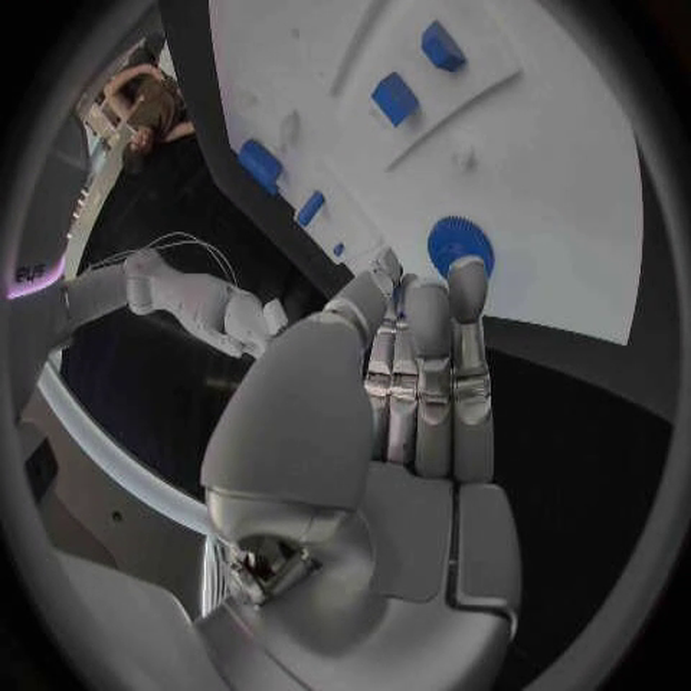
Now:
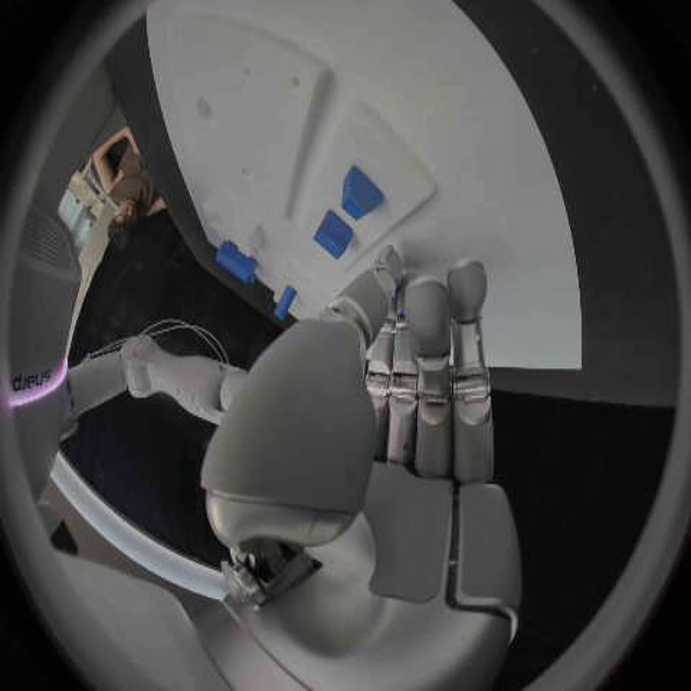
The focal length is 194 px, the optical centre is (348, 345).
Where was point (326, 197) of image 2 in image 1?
[394, 56]
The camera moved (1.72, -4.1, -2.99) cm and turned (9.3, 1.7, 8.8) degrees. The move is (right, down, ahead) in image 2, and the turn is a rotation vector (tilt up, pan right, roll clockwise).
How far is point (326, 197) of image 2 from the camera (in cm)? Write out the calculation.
Same point in image 1: (394, 56)
Lens distortion: too large to triangulate
Estimated depth ≈ 10.8 cm
